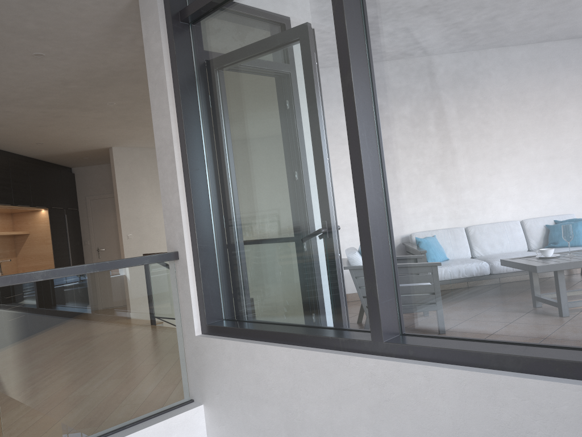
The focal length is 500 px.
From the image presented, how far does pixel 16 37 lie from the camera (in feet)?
11.6

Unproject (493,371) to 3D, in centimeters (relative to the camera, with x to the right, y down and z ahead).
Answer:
(70, 53, 173)

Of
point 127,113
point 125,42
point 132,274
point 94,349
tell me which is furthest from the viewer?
point 127,113

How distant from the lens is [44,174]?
8.25 metres

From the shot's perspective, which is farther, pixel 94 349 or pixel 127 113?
pixel 127 113

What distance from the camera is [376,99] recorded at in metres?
2.15

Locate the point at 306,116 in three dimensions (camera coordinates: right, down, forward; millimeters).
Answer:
(73, -490, 2436)

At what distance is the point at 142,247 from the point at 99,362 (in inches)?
223

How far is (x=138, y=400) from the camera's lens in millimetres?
2763

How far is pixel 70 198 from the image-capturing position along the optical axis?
360 inches

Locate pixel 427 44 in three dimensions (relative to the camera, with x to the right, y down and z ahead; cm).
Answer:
(53, -68, 197)

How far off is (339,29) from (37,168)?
7.32m

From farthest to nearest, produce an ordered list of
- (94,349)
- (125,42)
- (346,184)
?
1. (125,42)
2. (94,349)
3. (346,184)

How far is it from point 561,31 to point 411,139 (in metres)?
0.63

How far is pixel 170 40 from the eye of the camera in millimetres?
2970

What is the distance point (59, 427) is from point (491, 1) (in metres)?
2.65

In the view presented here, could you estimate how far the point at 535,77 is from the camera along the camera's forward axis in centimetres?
170

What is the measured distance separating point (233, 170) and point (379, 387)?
4.66ft

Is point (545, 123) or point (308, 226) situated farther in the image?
point (308, 226)

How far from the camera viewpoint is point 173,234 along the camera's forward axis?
9.91ft

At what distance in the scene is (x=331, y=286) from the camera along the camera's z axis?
2.40 meters

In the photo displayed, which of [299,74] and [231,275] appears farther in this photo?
[231,275]

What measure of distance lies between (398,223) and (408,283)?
252 mm
